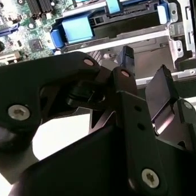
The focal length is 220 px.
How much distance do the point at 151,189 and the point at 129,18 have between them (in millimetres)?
175

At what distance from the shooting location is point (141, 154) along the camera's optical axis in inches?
2.83

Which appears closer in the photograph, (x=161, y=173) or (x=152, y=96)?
(x=161, y=173)

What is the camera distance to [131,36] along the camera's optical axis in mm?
214

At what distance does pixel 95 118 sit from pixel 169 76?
2.47 inches

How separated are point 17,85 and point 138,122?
4.5 cm

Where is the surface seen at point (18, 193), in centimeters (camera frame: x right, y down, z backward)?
(-1.9, 2.3, -5.8)

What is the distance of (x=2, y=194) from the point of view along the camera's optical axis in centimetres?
6.7

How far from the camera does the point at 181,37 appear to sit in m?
0.20

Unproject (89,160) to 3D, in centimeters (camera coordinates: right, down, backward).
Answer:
(-0.2, 2.0, -7.2)

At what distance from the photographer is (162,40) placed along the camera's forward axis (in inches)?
13.83

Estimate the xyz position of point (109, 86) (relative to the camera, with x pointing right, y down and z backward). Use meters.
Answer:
(0.006, -0.006, -0.111)

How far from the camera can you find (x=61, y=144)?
0.53 meters

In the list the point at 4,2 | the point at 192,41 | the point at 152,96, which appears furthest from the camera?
the point at 4,2

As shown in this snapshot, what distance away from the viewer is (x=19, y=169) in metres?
0.07

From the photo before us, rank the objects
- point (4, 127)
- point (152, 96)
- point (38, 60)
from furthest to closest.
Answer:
point (152, 96)
point (38, 60)
point (4, 127)

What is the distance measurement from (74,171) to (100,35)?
174 millimetres

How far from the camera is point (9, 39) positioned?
395mm

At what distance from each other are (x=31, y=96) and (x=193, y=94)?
174mm

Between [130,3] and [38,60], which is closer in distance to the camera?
[38,60]

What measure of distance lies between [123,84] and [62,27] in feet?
0.46

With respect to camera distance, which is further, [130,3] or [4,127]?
[130,3]

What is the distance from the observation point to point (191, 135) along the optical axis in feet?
0.31
